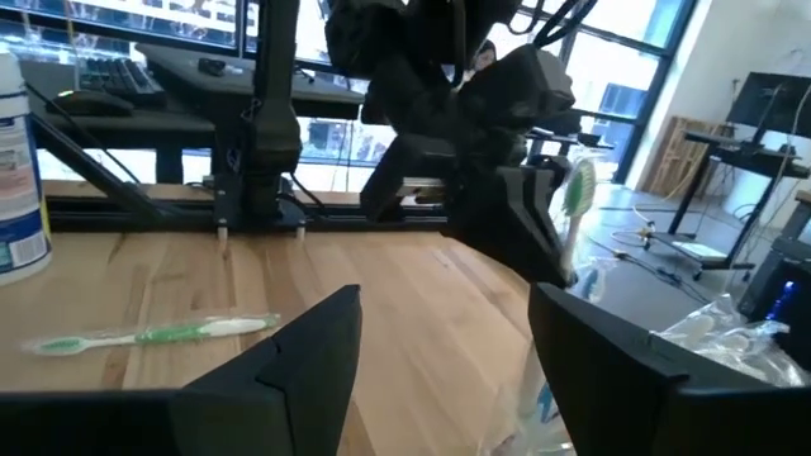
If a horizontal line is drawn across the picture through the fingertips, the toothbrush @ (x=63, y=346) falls below it.
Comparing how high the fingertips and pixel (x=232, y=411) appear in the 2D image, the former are higher.
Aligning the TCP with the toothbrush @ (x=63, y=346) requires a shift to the left.
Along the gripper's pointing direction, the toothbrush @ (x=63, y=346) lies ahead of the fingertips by 18.4 centimetres.
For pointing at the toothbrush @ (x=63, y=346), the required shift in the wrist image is down.
